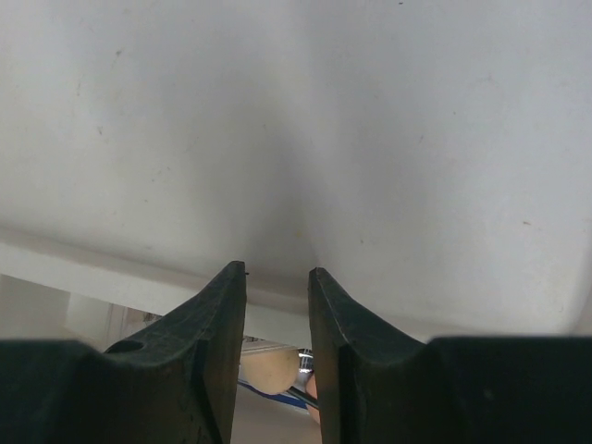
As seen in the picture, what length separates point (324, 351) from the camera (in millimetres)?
94

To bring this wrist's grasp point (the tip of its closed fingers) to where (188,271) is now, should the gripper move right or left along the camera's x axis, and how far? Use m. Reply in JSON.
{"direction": "left", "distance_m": 0.034}

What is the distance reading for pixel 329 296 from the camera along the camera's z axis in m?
0.108

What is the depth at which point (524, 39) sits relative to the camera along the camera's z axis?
0.410 ft

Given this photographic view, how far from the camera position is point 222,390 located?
0.291 ft

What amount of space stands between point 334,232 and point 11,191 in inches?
5.07

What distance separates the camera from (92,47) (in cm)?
13.9

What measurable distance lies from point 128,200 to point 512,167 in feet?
0.450

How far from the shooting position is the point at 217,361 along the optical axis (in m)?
0.083

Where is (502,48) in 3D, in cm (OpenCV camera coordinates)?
(6.4, -5.4, 12.6)

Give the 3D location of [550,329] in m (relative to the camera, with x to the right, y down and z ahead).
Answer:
(0.090, 0.038, 0.143)

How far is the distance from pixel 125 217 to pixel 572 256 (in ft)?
0.528

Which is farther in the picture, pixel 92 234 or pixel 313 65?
pixel 92 234

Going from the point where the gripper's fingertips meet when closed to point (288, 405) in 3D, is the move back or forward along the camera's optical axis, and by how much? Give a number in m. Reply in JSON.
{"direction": "forward", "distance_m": 0.089}

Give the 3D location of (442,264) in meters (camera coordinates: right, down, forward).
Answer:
(0.052, 0.015, 0.143)

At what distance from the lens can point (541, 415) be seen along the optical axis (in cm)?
3.0

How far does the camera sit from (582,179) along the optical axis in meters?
0.132

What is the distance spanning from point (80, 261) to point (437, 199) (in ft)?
0.443

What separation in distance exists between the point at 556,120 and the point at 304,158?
0.267 ft

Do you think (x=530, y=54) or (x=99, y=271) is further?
(x=99, y=271)

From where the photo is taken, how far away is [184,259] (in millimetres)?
153

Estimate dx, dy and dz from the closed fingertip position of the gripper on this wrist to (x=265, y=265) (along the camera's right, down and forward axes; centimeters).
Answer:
(-0.3, -0.3, 0.1)

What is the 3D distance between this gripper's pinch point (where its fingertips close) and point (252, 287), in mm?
11

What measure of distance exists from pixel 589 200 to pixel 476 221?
0.035 m
